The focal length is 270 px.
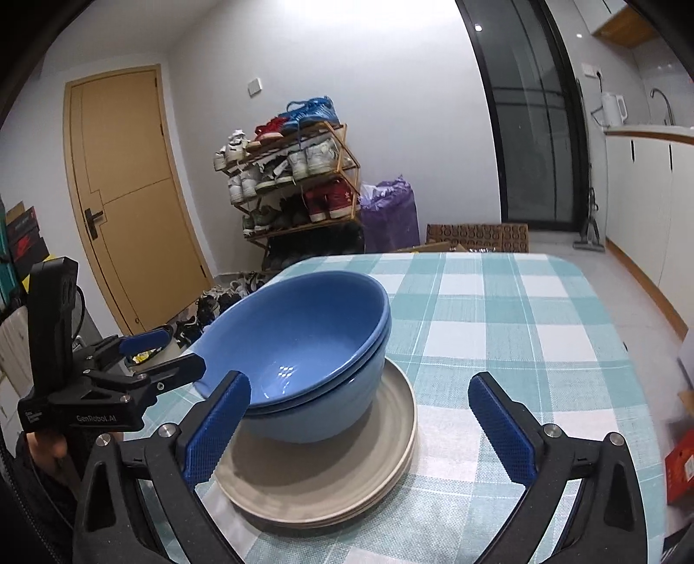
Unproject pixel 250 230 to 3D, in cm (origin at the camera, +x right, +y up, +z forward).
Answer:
(-57.9, 36.8, 129.9)

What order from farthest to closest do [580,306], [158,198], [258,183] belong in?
[158,198]
[258,183]
[580,306]

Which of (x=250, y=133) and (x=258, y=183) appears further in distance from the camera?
(x=250, y=133)

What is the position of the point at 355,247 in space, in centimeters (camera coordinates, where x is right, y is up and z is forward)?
(-2.1, 24.8, 123.8)

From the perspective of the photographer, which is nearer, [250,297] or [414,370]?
[250,297]

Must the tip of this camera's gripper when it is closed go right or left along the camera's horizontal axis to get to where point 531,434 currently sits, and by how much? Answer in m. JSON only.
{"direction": "right", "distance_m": 0.052}

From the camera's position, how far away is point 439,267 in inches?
20.35

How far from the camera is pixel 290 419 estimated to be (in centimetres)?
13.9

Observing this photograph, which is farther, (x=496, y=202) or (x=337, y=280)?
(x=496, y=202)

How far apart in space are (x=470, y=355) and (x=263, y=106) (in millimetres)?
1648

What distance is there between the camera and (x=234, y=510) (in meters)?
0.17

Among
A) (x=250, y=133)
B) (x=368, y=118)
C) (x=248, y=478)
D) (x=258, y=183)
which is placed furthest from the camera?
(x=250, y=133)

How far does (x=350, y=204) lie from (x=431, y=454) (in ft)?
3.52

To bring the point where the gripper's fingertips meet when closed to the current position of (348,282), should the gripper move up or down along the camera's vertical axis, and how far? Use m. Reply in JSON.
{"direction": "up", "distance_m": 0.053}

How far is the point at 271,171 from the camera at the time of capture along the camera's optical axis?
3.706ft

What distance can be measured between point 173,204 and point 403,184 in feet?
5.81

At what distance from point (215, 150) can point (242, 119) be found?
35.5 centimetres

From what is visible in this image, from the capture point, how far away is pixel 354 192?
113.9cm

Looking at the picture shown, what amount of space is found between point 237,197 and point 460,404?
4.436ft

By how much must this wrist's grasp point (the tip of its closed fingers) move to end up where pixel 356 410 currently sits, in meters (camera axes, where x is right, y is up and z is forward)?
(-0.003, -0.042, 0.050)

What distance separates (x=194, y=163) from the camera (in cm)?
158.9

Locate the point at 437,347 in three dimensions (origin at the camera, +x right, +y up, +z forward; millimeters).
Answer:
(97, -59, 319)

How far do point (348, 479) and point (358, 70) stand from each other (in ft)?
4.73

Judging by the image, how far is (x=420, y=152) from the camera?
1064 mm

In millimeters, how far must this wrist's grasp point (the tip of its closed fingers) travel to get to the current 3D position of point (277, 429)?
71

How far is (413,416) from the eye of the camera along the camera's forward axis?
0.19 meters

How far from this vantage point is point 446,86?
842 millimetres
